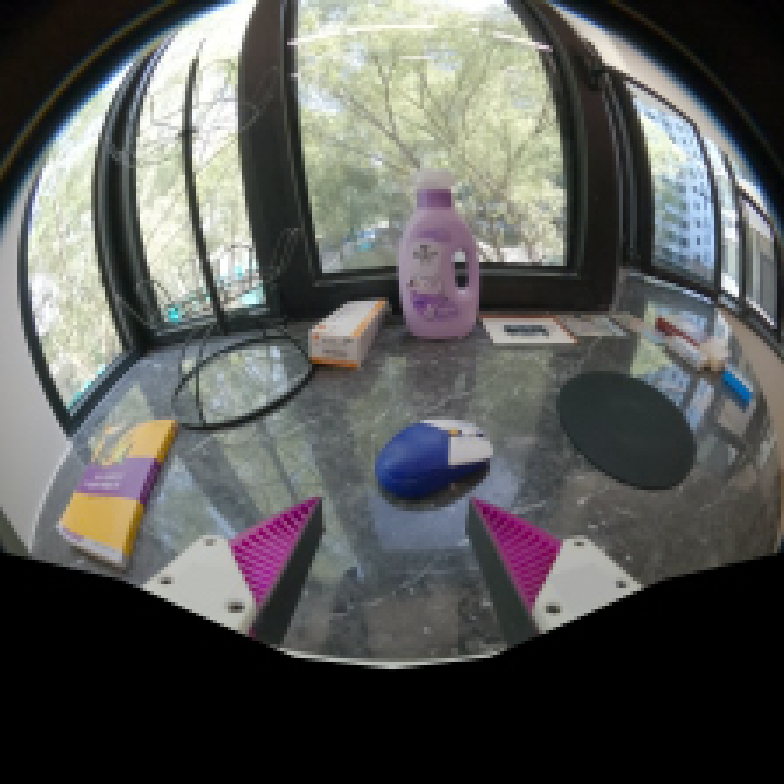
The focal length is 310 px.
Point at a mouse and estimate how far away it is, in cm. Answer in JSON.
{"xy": [428, 456], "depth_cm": 24.0}
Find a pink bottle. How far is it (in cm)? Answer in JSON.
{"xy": [435, 306], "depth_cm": 45.4}
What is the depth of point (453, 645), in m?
0.142
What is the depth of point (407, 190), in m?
0.490
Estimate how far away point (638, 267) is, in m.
0.905
